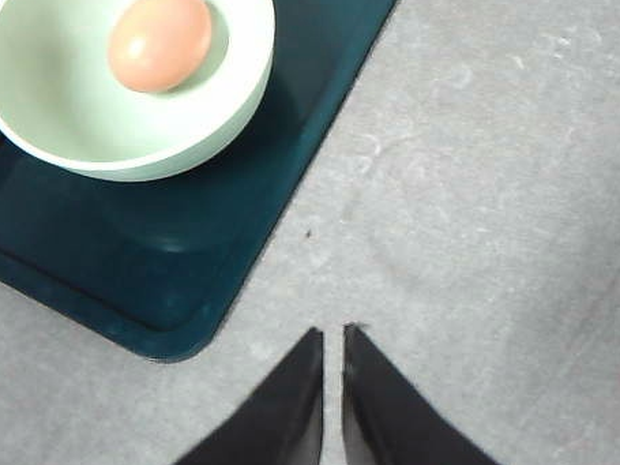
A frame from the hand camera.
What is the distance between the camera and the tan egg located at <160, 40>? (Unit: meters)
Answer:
~0.301 meters.
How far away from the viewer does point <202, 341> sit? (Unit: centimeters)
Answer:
~28.8 centimeters.
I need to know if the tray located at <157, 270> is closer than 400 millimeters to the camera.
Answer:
Yes.
